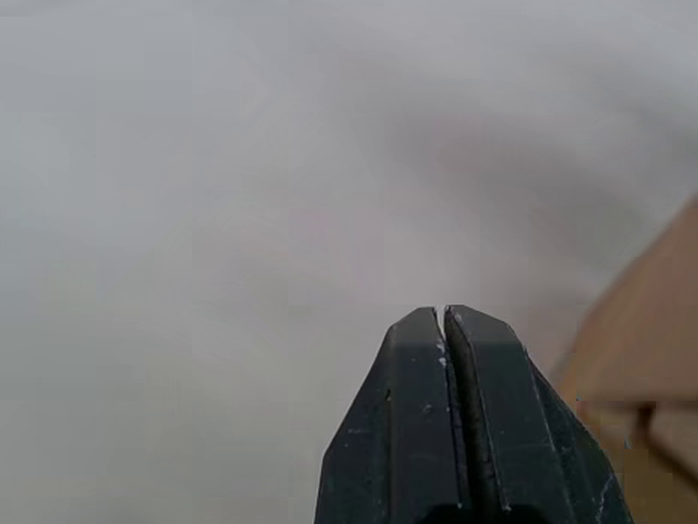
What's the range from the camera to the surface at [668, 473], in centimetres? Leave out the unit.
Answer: 10.7
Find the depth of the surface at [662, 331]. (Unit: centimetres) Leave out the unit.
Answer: 12.8
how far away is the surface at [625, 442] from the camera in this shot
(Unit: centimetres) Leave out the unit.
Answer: 10.9
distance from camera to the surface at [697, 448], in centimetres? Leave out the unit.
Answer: 10.7
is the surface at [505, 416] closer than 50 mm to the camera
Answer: no
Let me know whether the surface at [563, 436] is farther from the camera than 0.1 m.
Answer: no
